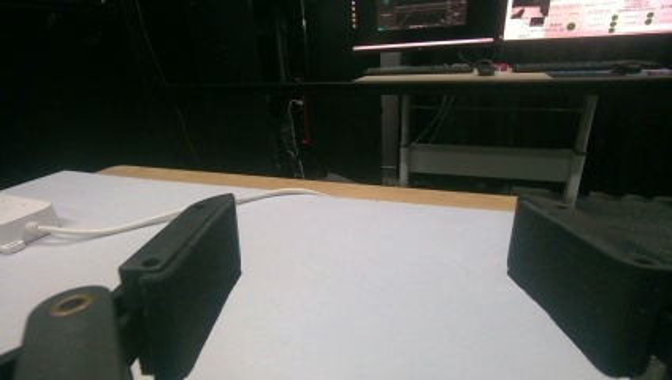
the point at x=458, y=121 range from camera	7 feet
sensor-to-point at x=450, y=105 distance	7 feet
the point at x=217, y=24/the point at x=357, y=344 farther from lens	the point at x=217, y=24
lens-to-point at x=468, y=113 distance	7 feet
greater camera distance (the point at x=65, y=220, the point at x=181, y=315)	the point at x=65, y=220
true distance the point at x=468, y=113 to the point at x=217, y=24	5 feet
